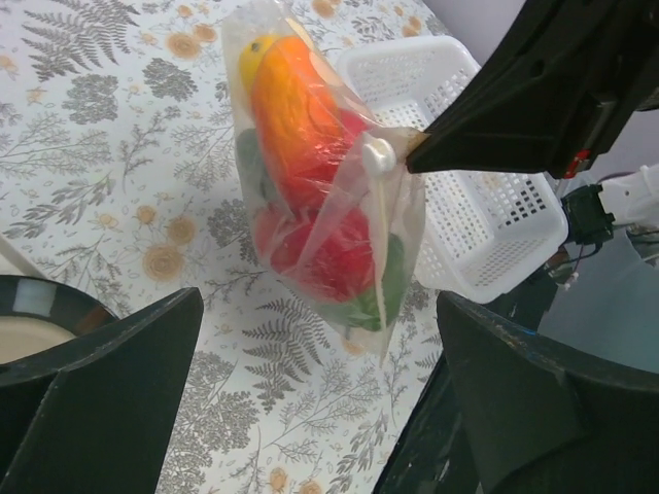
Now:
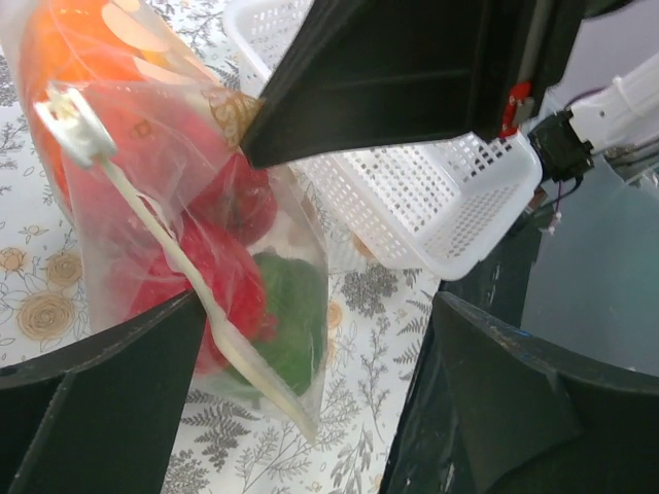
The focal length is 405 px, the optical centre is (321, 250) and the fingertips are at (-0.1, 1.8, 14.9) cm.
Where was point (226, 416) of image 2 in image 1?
[279, 373]
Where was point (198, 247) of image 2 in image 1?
[349, 227]
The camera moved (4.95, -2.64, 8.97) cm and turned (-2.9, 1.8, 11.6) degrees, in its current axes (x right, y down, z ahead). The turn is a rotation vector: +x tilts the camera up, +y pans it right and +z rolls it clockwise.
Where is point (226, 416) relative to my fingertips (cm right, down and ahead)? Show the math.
Same point in image 1: (279, 373)
Lens distortion: small
Corrected for the turn = (279, 373) rotated by (2.9, -1.8, -11.6) degrees = (290, 358)
Shift in x = 290 − 226 = 64 px
Pixels from centre = 290 − 321 = -31 px
Depth = (focal length × move right − pixels from centre × move ahead) ÷ shift = (405 × 4.95 − (-31) × 8.97) ÷ 64 = (2004.75 − (-278.07)) ÷ 64 = 2282.82 ÷ 64 = 35.7 cm
Right of the camera = (x − centre x) × depth ÷ focal length = (226 − 321) × 35.7 ÷ 405 = -8.4 cm
Down from the camera = (y − centre y) × depth ÷ focal length = (416 − 250) × 35.7 ÷ 405 = 14.6 cm
Offset = (right, down, depth) − fingertips = (-8.4, 14.6, 35.7) − (-0.1, 1.8, 14.9) = (-8.3, 12.8, 20.8) cm
Is that point where the fingertips would close? no
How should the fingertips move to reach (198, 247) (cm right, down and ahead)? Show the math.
Same point in image 1: (349, 227)
Lens distortion: small
Corrected for the turn = (349, 227) rotated by (2.9, -1.8, -11.6) degrees = (329, 203)
Shift in x = 329 − 198 = 131 px
Pixels from centre = 329 − 321 = 8 px
Depth = (focal length × move right − pixels from centre × move ahead) ÷ shift = (405 × 4.95 − 8 × 8.97) ÷ 131 = (2004.75 − 71.76) ÷ 131 = 1932.99 ÷ 131 = 14.8 cm
Right of the camera = (x − centre x) × depth ÷ focal length = (198 − 321) × 14.8 ÷ 405 = -4.5 cm
Down from the camera = (y − centre y) × depth ÷ focal length = (247 − 250) × 14.8 ÷ 405 = -0.1 cm
Offset = (right, down, depth) − fingertips = (-4.5, -0.1, 14.8) − (-0.1, 1.8, 14.9) = (-4.4, -1.9, -0.1) cm
Is that point where the fingertips would close? maybe
